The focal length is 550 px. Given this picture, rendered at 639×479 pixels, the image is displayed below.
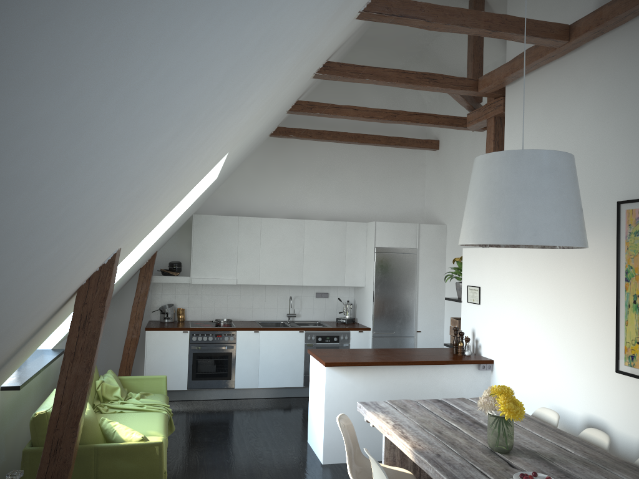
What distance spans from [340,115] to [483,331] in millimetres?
2868

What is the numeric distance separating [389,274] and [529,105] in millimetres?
3230

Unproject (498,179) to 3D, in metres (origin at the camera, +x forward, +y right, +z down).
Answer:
(2.96, 0.96, -0.32)

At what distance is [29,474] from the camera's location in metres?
3.43

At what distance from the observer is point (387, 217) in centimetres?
837

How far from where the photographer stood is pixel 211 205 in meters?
7.75

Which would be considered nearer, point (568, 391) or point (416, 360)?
point (568, 391)

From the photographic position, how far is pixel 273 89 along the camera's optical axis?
10.0ft

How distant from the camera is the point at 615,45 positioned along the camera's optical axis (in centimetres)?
395

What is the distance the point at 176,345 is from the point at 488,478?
16.0ft

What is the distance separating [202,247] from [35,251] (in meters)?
5.98

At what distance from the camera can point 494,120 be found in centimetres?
556

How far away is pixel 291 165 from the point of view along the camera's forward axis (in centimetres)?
804

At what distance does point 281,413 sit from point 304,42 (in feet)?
16.4

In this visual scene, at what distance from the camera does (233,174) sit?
7.84 meters

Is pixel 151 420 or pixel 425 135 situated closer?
pixel 151 420

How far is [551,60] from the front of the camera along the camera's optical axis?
4.43 metres

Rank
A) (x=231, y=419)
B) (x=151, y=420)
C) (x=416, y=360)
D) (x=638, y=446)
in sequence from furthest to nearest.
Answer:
(x=231, y=419)
(x=416, y=360)
(x=151, y=420)
(x=638, y=446)

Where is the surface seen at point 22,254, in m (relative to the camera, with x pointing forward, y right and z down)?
(1.25, -0.67, 0.03)

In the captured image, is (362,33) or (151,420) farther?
(362,33)

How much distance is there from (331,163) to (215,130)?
5.89 meters

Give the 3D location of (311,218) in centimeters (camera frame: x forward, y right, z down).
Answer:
(810, -11, -31)

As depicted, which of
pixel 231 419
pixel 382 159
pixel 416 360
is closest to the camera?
pixel 416 360
